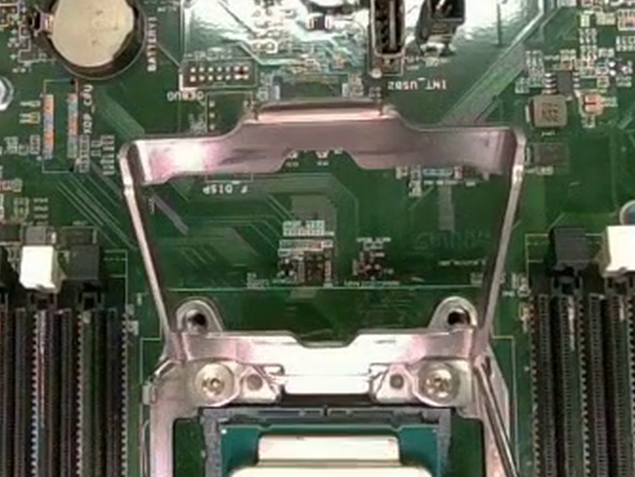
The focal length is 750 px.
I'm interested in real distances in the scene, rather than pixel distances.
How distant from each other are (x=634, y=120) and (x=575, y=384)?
5.8 centimetres

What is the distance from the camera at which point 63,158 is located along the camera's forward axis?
166mm

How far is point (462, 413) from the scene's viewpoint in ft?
0.524

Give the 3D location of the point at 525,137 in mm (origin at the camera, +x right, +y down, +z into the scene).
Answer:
(45, -22, 165)

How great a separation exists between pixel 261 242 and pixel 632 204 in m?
0.079

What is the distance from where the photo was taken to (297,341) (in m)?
0.158

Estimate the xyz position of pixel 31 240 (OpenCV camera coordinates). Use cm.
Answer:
(-6.4, 0.0, 16.5)

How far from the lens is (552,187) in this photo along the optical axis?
16.4 centimetres

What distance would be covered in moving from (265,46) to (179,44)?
2.0 cm

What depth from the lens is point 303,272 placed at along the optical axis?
0.165 m

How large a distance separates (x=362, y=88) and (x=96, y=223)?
67 millimetres

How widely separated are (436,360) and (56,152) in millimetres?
95

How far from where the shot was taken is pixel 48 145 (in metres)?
0.167

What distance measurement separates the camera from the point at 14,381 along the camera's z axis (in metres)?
0.161

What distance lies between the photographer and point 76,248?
15.1cm

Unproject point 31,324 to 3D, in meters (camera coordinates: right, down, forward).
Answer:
(-0.062, 0.018, 0.160)

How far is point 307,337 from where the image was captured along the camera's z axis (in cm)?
16.3

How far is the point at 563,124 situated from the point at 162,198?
88mm
